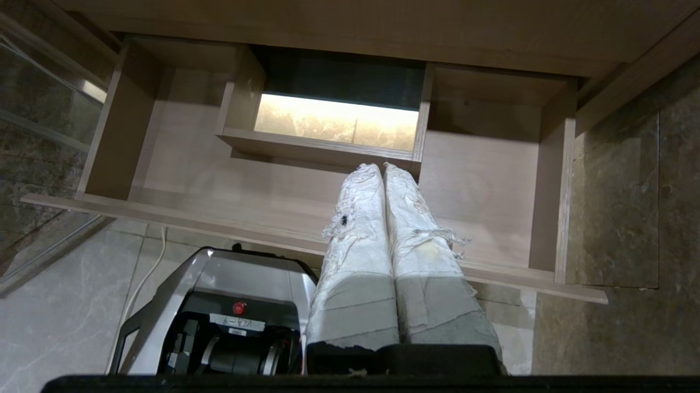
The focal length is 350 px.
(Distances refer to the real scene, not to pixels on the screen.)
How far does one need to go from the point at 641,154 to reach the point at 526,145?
20.2 centimetres

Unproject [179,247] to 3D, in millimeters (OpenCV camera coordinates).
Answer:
(-517, 151, 1057)

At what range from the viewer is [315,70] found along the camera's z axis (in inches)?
34.60

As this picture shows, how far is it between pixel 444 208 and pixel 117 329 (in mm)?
1000

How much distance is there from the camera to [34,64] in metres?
0.71

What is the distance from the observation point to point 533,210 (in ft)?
2.39

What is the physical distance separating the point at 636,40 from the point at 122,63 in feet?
3.09

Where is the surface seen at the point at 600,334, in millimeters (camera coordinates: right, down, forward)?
(461, 252, 636)

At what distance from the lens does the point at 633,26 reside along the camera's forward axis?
46.3cm

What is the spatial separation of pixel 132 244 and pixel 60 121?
42.9 cm

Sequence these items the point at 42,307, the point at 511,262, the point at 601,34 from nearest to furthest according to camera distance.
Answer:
the point at 601,34 < the point at 511,262 < the point at 42,307

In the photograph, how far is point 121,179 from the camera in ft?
2.63

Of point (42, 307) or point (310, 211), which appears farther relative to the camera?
point (42, 307)

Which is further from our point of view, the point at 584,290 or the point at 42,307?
the point at 42,307

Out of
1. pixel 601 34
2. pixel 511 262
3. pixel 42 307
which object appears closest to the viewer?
pixel 601 34

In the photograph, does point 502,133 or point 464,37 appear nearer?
point 464,37

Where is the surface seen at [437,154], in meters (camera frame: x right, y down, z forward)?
(0.192, -0.096, 0.774)

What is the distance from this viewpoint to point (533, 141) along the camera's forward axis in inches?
29.75

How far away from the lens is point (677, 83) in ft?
1.77

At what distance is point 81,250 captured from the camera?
3.551 ft

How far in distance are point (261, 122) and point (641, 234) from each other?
0.79 m

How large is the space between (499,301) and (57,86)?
3.871 feet

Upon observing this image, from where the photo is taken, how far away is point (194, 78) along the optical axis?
870 mm
